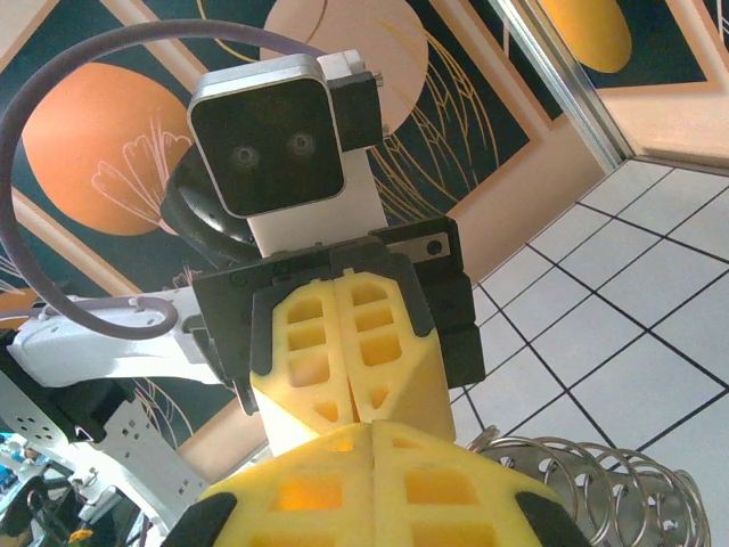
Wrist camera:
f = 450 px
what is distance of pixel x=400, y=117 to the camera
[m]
0.711 m

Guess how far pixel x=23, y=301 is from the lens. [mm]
765 mm

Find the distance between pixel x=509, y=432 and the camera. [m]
0.486 m

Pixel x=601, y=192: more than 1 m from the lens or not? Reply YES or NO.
NO

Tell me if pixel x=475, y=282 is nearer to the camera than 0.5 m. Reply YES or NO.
NO

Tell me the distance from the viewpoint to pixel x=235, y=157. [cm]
13.8 cm

